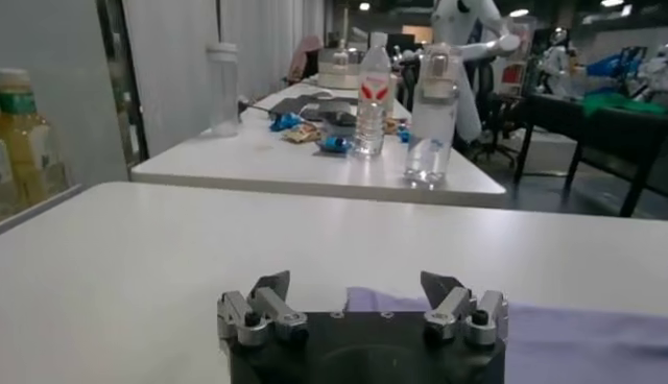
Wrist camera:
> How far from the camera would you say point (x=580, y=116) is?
2.181 m
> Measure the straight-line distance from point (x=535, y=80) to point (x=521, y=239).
5.829 m
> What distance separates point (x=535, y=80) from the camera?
5.151 m
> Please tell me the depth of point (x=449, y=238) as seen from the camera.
0.381 m
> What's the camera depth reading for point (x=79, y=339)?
0.227 m
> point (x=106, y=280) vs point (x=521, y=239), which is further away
point (x=521, y=239)
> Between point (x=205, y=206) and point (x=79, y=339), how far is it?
0.215 m
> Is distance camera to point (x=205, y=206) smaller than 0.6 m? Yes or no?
yes
